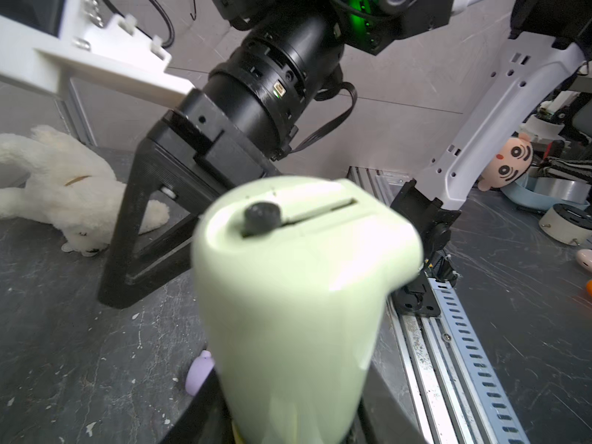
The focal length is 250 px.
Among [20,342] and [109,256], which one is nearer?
[109,256]

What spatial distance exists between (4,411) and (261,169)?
0.368 meters

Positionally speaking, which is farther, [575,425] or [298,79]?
[575,425]

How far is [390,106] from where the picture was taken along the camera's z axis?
619mm

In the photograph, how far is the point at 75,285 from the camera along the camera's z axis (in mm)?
356

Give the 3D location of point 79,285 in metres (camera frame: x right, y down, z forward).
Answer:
(-0.312, 0.085, 0.357)

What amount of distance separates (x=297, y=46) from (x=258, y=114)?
0.159 ft

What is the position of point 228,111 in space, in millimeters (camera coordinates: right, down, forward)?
(-37, -57, 132)

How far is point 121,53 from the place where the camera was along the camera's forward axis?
104 millimetres

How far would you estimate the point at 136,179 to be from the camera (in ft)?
0.352

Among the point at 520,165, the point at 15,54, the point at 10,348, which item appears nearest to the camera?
the point at 15,54

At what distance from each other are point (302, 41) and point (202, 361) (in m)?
0.308

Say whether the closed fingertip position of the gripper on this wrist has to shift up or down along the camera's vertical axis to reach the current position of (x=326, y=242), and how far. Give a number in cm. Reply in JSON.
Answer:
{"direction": "up", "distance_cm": 4.3}

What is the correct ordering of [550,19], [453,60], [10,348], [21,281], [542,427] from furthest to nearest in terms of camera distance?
[453,60] → [21,281] → [542,427] → [10,348] → [550,19]

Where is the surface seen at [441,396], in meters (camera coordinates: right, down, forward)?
(0.185, 0.208, 0.327)

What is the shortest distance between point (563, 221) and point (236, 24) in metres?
0.771

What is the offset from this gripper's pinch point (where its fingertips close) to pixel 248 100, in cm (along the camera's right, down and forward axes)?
(-2.6, -11.0, 3.9)

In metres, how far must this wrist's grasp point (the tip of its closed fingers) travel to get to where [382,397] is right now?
0.036

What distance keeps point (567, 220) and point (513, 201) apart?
123 millimetres

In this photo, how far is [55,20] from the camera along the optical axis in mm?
92

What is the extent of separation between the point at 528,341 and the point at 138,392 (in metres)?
0.546

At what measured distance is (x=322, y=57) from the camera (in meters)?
0.159

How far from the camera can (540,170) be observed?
664 mm

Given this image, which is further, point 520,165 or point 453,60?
point 520,165

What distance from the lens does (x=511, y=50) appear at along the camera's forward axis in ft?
0.884

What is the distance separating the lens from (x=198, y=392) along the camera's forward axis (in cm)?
7.5

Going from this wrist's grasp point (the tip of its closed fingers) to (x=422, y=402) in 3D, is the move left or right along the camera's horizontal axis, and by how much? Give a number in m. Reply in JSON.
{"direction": "right", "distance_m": 0.159}
